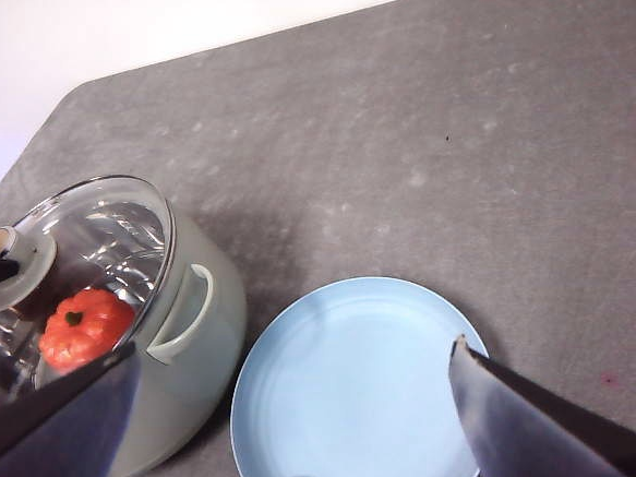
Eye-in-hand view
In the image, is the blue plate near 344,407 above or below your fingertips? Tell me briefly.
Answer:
The blue plate near 344,407 appears below the fingertips in the image.
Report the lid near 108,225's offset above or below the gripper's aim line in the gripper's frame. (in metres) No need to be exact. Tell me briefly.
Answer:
The gripper should go 0.07 metres down.
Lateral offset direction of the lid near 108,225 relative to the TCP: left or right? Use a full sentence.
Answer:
In the photo, the lid near 108,225 is found to the left of the gripper.
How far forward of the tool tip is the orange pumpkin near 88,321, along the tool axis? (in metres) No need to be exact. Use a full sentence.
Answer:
The orange pumpkin near 88,321 lies ahead of the gripper tips, along the gripper axis, by 0.24 metres.
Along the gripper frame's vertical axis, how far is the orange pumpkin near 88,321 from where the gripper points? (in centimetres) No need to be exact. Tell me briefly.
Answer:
It's 12 centimetres down in the gripper's frame.
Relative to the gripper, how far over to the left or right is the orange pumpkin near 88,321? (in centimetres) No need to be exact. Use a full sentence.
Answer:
Compared with the fingertips, the orange pumpkin near 88,321 sits off to the side by 17 centimetres to the left.
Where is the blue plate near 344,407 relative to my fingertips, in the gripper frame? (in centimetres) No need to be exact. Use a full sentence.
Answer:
It's 4 centimetres to the right, 17 centimetres down and 20 centimetres forward in the gripper's frame.
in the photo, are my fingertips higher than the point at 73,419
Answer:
Yes.
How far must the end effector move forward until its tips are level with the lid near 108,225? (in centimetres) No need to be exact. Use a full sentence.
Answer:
Measured along the approach axis, the fingertips are short of the lid near 108,225 by 34 centimetres.
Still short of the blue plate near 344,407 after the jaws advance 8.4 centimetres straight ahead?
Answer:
yes
